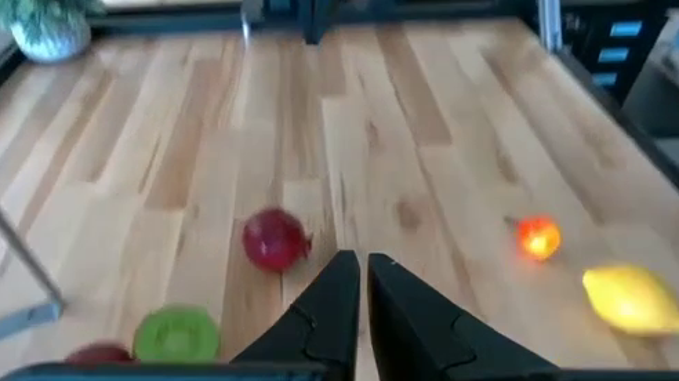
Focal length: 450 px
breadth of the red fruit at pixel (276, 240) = 1.8 in
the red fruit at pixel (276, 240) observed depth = 12.9 in
